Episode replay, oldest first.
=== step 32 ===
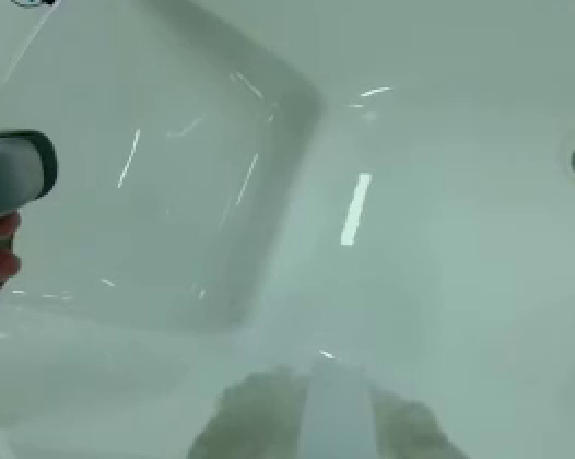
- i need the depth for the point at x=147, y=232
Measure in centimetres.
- 53.0 cm.
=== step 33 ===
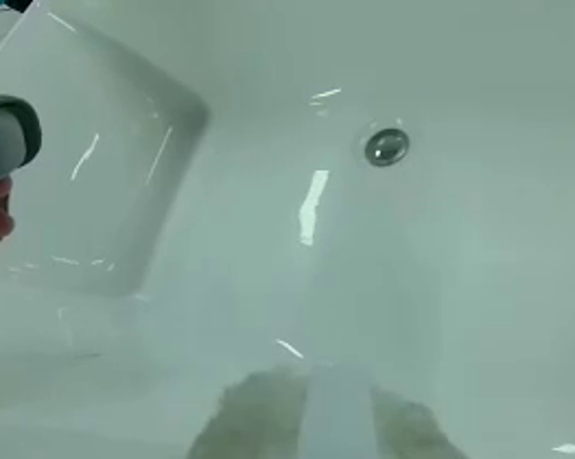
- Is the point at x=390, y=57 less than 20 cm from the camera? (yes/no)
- No.
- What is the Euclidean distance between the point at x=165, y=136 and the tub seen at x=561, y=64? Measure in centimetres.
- 74.5 cm.
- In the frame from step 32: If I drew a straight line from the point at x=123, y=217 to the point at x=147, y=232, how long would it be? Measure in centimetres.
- 4.5 cm.
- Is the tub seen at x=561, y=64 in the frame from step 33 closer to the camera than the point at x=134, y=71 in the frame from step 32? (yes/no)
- Yes.
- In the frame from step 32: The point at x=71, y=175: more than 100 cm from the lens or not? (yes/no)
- No.
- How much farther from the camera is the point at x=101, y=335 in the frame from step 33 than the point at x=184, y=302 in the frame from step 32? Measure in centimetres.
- 9.4 cm.
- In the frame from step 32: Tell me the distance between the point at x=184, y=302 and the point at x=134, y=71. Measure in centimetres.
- 39.9 cm.
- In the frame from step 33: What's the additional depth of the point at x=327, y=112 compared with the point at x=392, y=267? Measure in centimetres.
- 18.8 cm.
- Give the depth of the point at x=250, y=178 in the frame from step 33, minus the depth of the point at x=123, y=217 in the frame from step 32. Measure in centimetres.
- 8.7 cm.
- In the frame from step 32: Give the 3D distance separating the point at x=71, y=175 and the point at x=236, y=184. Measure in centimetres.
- 26.8 cm.
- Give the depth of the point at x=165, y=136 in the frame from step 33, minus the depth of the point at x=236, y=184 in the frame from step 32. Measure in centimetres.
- 18.4 cm.
